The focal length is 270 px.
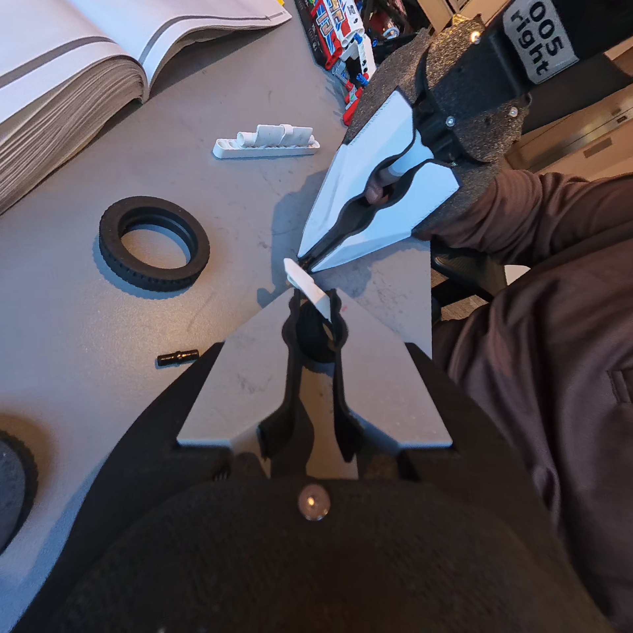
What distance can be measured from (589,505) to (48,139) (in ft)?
1.27

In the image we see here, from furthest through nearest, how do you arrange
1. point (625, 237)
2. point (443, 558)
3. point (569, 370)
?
point (625, 237) > point (569, 370) > point (443, 558)

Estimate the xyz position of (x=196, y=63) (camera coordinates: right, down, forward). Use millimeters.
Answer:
(-82, -173, 182)

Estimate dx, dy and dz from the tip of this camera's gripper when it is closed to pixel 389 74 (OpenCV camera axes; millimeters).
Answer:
(39, -112, -13)

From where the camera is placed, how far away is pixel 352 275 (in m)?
0.22

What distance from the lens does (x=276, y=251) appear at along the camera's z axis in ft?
0.58

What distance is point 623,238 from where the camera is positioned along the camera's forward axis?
277mm

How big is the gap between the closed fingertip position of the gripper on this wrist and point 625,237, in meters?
0.35

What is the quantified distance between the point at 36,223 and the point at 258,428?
122mm

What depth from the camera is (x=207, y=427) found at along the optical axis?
2.63 inches

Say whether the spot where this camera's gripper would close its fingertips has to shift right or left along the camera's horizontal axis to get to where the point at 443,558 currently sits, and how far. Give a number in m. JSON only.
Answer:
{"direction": "right", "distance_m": 0.021}

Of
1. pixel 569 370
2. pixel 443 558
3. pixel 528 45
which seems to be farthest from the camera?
pixel 569 370

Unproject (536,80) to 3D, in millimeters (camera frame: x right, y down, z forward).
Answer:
(120, -129, 145)

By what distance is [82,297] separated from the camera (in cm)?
10.7

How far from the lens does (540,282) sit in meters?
0.30

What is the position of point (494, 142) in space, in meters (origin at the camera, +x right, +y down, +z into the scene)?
(0.104, -0.102, 0.155)

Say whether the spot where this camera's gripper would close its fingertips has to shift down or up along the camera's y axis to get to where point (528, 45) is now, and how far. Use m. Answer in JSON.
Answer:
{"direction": "up", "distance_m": 0.124}

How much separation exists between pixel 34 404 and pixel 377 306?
20.4 centimetres

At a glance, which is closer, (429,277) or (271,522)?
(271,522)

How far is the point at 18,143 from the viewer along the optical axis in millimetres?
90

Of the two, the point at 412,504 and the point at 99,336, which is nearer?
the point at 412,504

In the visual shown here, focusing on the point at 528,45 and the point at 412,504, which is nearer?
the point at 412,504

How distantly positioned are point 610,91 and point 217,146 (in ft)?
4.21

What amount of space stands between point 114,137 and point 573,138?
6.33 meters

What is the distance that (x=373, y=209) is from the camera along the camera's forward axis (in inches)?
6.04

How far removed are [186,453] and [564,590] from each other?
74mm

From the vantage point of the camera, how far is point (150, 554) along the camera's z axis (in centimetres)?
4.3
